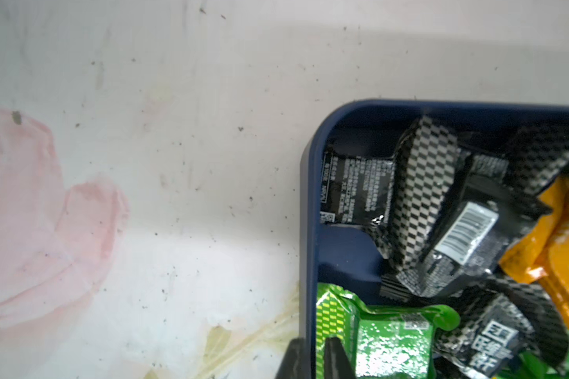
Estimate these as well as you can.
> From the viewpoint of someone looking back toward the camera, is the black packet at pixel (478, 348) left of the green packet at pixel (384, 335)?
Yes
> Would lifting the green packet at pixel (384, 335) straight up in the picture leave it on the right side of the image?
Yes
> To move the orange packet at pixel (519, 265) away from the middle of the image, do I slide it right or left?
Right
